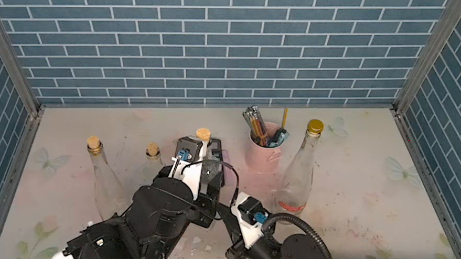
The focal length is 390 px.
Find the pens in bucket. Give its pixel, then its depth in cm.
(259, 134), 101.0 cm
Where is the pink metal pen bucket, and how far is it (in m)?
(261, 160), 1.014 m
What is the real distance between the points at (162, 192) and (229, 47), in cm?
73.1
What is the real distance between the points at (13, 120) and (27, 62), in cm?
18.1
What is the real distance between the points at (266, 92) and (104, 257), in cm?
87.9
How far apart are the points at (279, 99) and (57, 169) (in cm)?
71.6
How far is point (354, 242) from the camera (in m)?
0.954
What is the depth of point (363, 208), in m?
1.013
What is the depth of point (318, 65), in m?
1.153
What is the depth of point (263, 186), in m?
1.050
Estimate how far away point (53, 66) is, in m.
1.159
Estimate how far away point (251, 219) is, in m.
0.595
